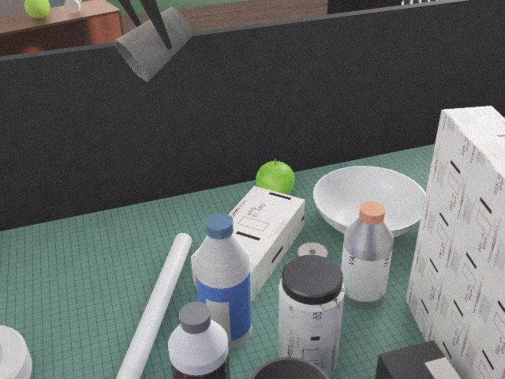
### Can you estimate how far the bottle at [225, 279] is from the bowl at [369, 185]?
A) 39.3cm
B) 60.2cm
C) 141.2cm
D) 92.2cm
A)

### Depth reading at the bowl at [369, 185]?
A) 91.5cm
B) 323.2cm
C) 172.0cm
A)

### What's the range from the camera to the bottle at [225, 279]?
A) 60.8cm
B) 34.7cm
A)

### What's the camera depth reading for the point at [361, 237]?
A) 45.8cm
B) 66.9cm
B)

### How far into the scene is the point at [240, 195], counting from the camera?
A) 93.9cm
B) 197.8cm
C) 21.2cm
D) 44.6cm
A)

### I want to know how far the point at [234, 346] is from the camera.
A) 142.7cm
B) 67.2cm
B)

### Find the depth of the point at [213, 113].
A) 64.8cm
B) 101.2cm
B)

